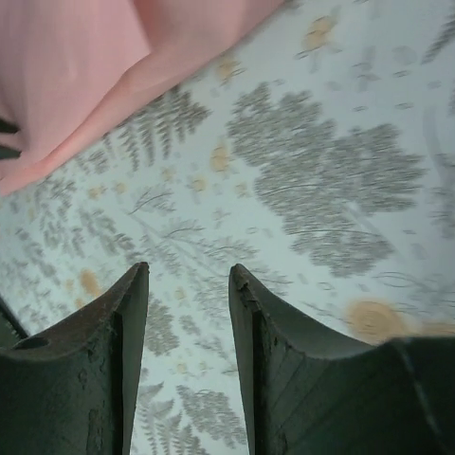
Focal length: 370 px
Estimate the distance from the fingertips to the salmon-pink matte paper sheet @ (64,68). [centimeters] The gap is 27.0cm.
